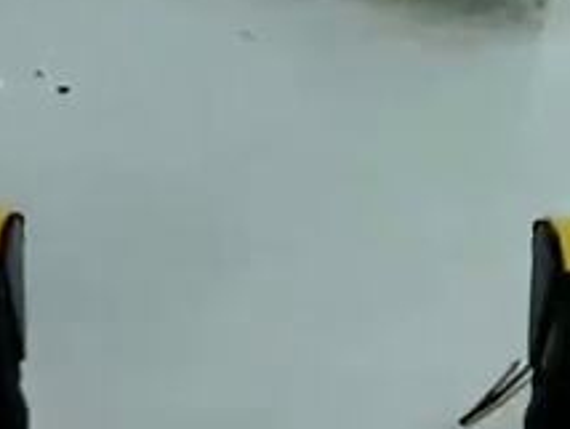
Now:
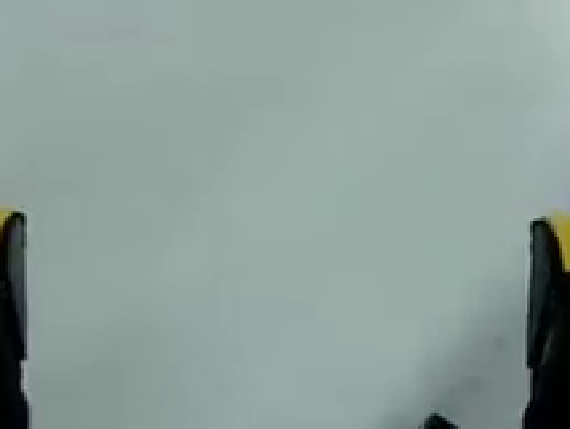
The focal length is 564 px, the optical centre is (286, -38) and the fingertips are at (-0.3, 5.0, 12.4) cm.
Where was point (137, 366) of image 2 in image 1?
[131, 414]
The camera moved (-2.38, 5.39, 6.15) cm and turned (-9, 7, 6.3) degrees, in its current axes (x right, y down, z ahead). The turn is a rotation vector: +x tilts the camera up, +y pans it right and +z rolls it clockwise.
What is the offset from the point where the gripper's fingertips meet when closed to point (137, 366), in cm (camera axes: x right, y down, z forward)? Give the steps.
Same point in image 1: (131, 414)
Lens distortion: too large to triangulate
Depth by eye: about 14.8 cm
Right of the camera: about -5.0 cm
Down from the camera: about 13.5 cm
Offset = (right, down, depth) - fingertips = (-5.0, 13.5, 14.8) - (-0.3, 5.0, 12.4) = (-4.7, 8.5, 2.4) cm
If I closed now, would that point be between the fingertips? no
